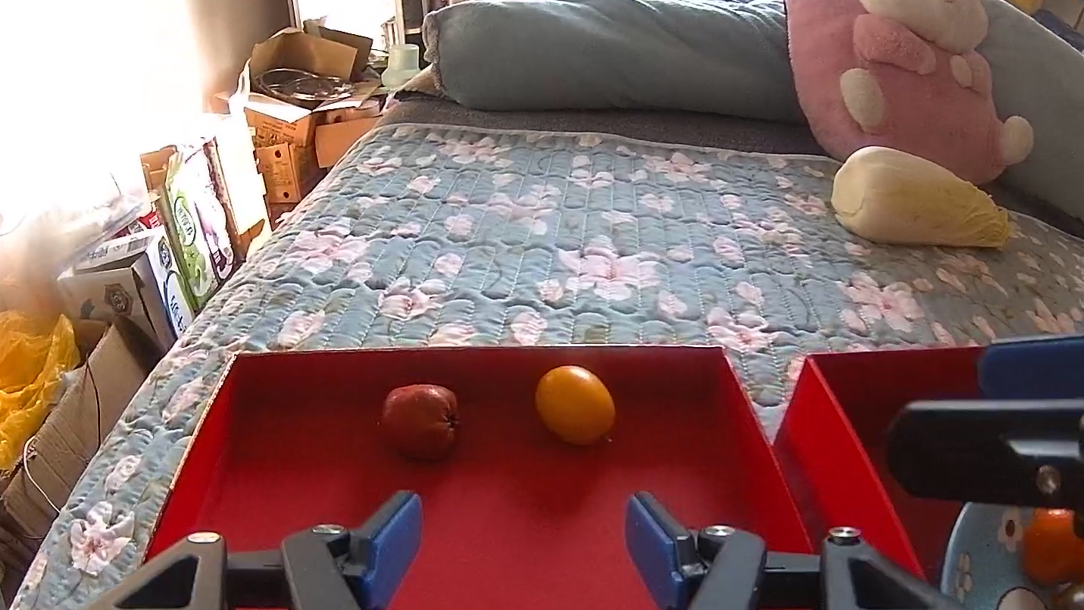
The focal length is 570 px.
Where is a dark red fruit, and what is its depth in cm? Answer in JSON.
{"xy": [420, 420], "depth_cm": 23.5}
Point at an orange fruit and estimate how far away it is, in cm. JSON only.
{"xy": [574, 404], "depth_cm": 24.6}
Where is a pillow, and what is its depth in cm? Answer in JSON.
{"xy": [601, 48], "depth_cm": 58.9}
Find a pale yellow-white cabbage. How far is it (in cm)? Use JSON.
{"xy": [911, 199], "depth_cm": 37.9}
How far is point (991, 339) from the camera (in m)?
0.315
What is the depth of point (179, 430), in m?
0.266
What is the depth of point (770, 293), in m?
0.353
